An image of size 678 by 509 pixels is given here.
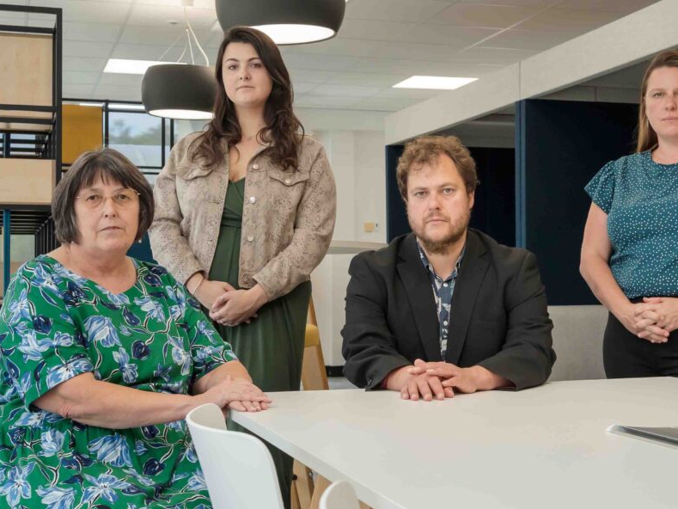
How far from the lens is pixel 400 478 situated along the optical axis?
1.23 metres

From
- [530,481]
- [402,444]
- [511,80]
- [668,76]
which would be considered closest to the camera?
[530,481]

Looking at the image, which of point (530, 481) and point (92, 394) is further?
point (92, 394)

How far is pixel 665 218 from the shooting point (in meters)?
2.41

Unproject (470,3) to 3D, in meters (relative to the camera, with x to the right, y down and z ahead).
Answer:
(1.01, -1.94, 7.65)

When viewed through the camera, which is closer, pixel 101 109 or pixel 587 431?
pixel 587 431

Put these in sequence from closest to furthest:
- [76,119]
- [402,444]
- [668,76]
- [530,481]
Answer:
[530,481] → [402,444] → [668,76] → [76,119]

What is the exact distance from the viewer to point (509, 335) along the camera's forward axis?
2.17 m

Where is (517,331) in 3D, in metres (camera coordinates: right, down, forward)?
(0.38, 0.17, 2.15)

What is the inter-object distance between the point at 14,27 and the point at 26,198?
714mm

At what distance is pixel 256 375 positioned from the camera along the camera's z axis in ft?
8.29

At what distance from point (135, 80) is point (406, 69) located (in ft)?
9.88

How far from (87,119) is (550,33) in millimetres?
4187

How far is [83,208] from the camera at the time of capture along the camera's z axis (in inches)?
82.8

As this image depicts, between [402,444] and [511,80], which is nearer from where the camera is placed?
[402,444]

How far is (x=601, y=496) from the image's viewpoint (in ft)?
3.69

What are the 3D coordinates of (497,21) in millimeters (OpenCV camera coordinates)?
(1307, -1930, 8200)

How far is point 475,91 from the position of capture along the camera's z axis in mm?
6187

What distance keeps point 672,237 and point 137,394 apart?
1314mm

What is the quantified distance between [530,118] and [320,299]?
10.3 ft

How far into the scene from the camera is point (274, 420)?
1687mm

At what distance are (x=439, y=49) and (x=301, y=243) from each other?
7138 millimetres

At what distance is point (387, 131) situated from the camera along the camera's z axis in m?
7.82
